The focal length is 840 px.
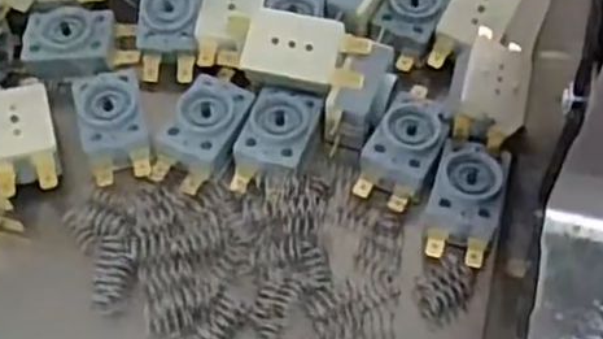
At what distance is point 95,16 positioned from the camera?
1.194 feet

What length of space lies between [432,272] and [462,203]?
0.028 meters

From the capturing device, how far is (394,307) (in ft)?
1.012

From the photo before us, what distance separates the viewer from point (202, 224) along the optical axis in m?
0.320

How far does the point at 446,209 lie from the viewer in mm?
310

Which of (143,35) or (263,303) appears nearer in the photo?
(263,303)

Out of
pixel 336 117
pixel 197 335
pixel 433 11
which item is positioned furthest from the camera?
pixel 433 11

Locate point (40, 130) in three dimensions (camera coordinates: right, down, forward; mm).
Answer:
(-102, -15, 331)

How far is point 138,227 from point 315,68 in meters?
0.092

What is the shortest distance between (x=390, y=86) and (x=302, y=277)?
0.283 ft

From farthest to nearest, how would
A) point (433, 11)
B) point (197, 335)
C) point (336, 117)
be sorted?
point (433, 11) → point (336, 117) → point (197, 335)

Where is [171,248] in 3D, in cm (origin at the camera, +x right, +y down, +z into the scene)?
(-4.8, 2.9, 31.4)

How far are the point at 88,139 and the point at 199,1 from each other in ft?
0.255

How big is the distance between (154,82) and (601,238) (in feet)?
0.683

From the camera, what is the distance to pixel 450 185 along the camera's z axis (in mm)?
314

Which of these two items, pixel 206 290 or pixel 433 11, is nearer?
pixel 206 290

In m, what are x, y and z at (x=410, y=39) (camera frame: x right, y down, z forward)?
(0.047, -0.056, 0.360)

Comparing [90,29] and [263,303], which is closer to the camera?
[263,303]

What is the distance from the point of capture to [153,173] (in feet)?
1.092

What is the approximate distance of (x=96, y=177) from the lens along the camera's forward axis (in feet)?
1.080

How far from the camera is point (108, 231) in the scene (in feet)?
1.047

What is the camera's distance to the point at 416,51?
36.0 centimetres

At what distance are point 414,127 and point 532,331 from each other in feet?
0.412
